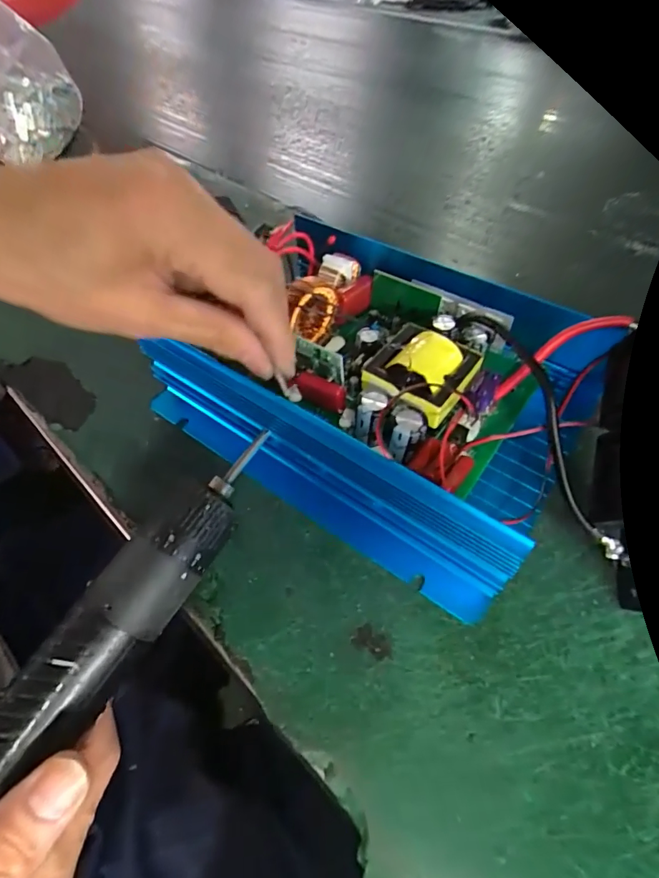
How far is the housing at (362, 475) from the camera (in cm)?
24.2
